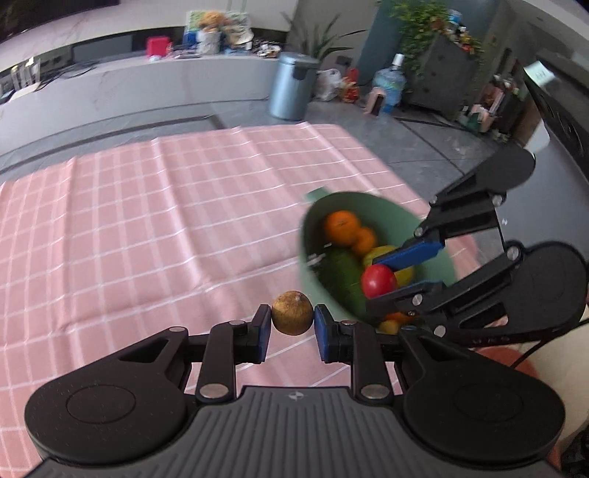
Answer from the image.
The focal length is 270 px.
**What distance is the pink checked cloth located at [154, 220] from the camera at?**
about 333 millimetres

**The tomato located at [379, 281] and the dark green cucumber-like fruit located at [342, 276]: distance?**
about 113 millimetres

**What's the camera depth reading for the grey bin located at [290, 86]?**
about 1374 millimetres

**What depth would a depth sensor at the camera report for the dark green cucumber-like fruit located at [342, 276]?**
about 287 millimetres

**Estimate how far from the lens the small brown round fruit located at [292, 313] is.**
about 145 millimetres

**I'd like the distance from the camera to the tomato located at [379, 281].**
about 174 millimetres

**Distance of the pink checked cloth located at [154, 220] relative to the small brown round fruit located at [292, 313]?**
about 275 millimetres

**Looking at this photo, is the spot at pixel [331, 92] or the spot at pixel [418, 279] farther from where the picture was taken?**
the spot at pixel [331, 92]

